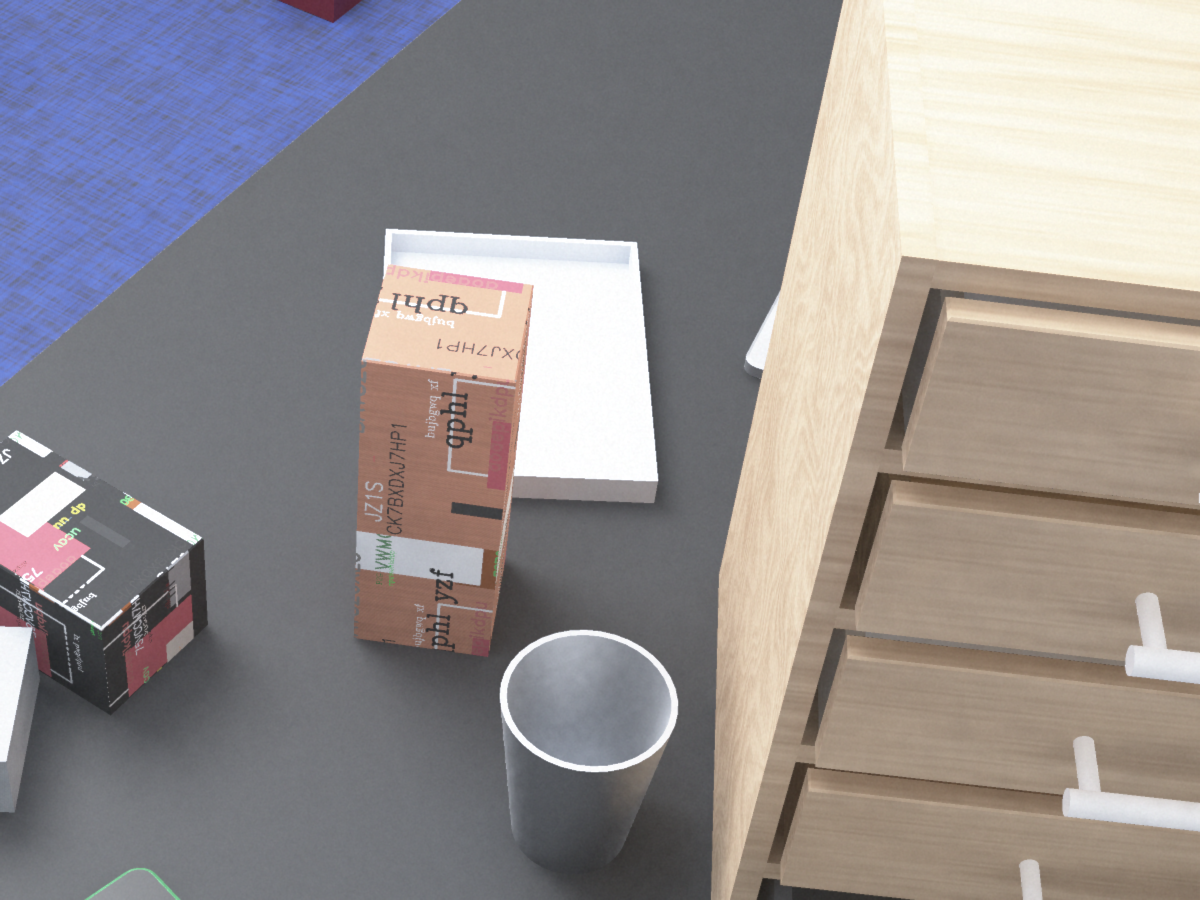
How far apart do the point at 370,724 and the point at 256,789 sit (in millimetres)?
69

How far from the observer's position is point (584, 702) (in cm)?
99.3

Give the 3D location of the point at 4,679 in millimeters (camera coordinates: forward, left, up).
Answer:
(986, 289, -111)

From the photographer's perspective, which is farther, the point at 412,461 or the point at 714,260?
the point at 714,260

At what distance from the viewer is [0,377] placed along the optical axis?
2285mm

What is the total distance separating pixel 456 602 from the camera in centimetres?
105.0

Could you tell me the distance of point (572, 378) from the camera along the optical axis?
4.056ft

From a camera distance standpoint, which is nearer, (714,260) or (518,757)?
(518,757)

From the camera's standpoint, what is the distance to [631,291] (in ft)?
4.258

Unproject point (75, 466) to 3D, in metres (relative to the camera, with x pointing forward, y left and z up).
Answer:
(1.052, 0.271, -0.009)

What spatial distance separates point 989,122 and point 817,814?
0.300 m

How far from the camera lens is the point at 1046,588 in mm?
737

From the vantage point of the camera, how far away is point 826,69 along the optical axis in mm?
1509

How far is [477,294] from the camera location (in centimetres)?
98.0

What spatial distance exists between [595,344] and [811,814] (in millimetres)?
480

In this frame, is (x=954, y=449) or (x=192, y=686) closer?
(x=954, y=449)

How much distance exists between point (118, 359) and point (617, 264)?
324 mm
